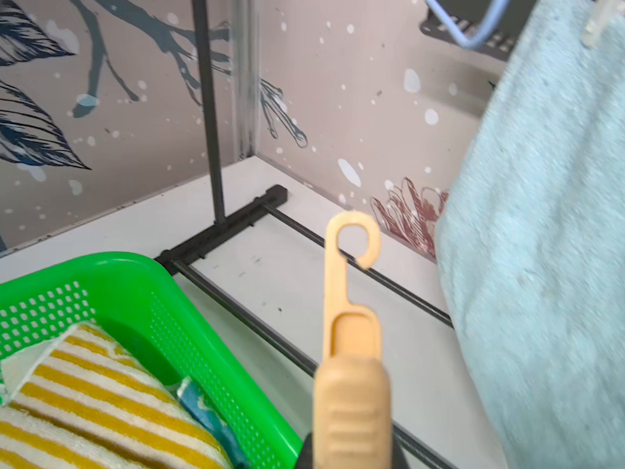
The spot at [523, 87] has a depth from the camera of 0.289 m.
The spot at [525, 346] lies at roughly 0.306 m from the camera.
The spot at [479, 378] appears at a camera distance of 0.345 m.
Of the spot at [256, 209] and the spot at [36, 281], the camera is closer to the spot at [36, 281].
